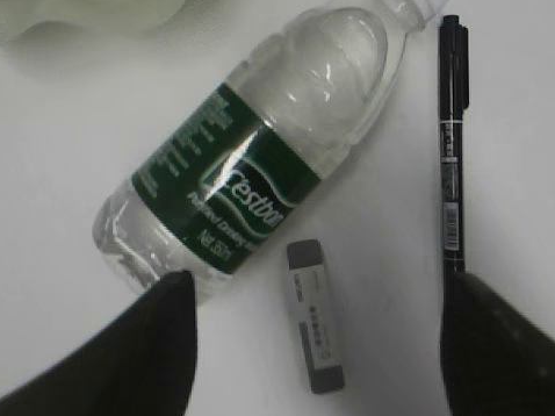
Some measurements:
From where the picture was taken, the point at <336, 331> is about 270 mm away.
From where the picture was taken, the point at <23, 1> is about 255 mm away.
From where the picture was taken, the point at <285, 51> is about 219 mm away.
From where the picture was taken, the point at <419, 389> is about 271 mm away.
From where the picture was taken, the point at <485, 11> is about 260 mm away.
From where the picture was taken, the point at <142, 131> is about 271 mm away.
